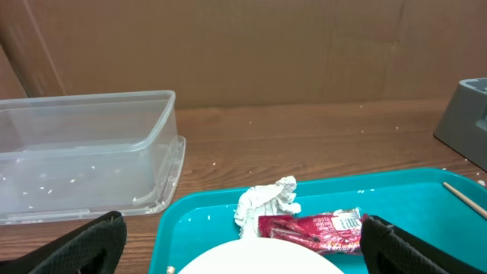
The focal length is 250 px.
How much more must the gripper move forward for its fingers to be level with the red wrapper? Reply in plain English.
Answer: Something like 12.8 centimetres.
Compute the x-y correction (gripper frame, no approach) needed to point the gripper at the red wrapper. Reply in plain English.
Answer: You'd go 9.0 centimetres to the right and 14.2 centimetres down.
